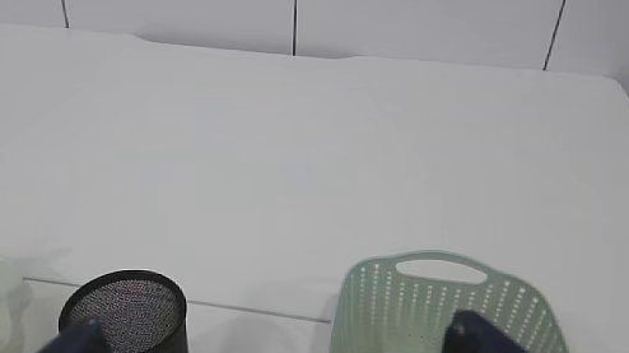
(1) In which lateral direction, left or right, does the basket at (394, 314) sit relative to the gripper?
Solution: right
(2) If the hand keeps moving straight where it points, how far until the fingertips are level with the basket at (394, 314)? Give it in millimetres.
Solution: about 322 mm
